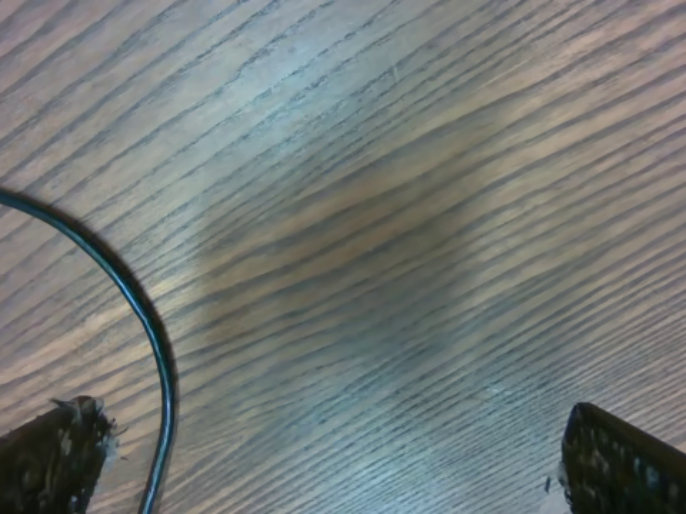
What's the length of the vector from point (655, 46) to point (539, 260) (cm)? 8.5 cm.
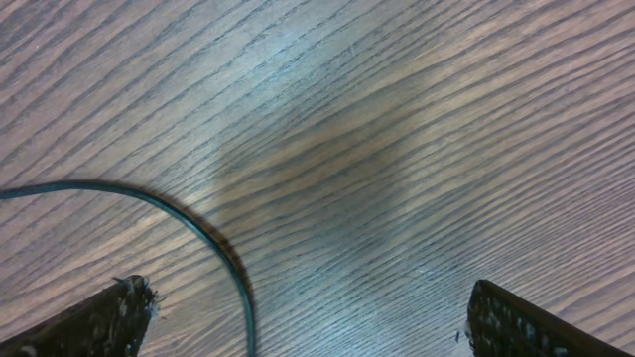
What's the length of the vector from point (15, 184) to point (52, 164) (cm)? 2.4 cm.
